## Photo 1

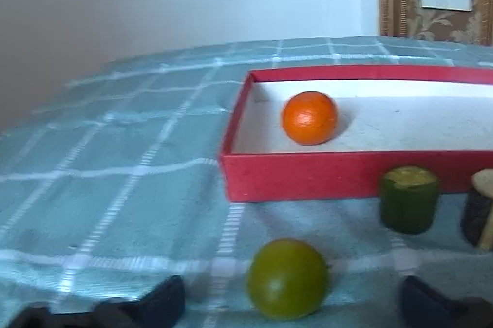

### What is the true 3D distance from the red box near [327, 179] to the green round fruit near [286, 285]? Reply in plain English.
About 3.4 inches apart.

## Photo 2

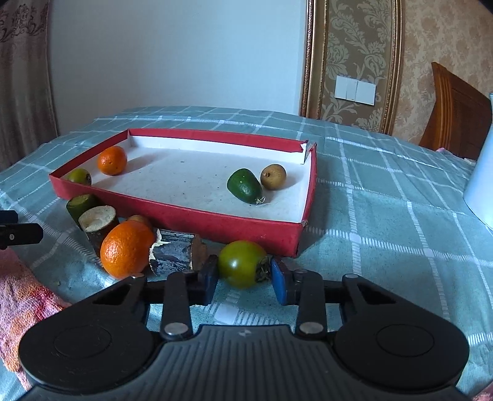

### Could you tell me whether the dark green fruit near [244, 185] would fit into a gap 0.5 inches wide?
no

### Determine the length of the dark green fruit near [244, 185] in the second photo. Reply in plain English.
I'd put the dark green fruit near [244, 185] in the second photo at 1.7 inches.

